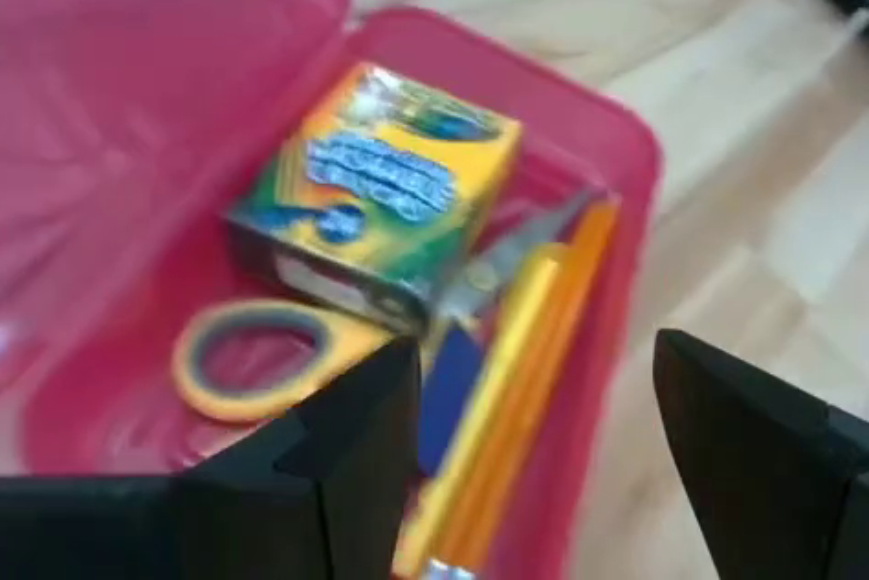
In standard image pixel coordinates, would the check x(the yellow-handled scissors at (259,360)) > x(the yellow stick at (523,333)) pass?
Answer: no
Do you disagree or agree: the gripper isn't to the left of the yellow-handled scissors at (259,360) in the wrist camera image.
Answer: agree
